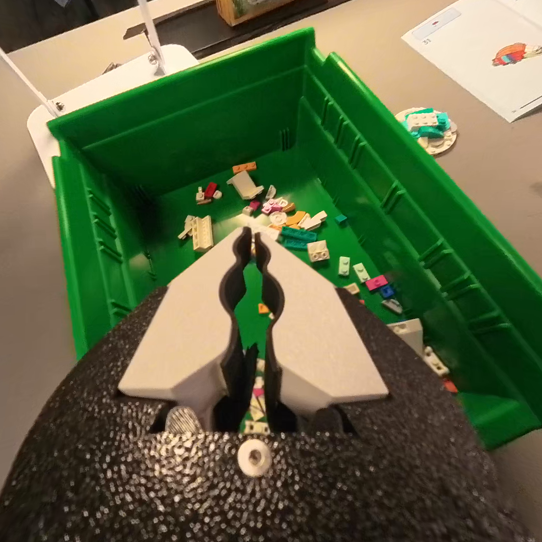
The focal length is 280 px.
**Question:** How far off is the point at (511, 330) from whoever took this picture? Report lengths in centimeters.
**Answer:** Approximately 15.5 centimeters.

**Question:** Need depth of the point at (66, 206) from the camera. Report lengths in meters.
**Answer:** The camera is 0.163 meters from the point at (66, 206).

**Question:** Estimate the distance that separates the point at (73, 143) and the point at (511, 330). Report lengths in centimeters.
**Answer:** ~30.8 centimeters

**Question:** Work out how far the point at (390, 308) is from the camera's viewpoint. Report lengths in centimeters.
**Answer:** That's 23.3 centimeters.

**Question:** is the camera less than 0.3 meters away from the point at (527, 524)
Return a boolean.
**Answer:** True

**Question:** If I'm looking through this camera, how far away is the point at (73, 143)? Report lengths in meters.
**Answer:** Somewhere near 0.203 meters.

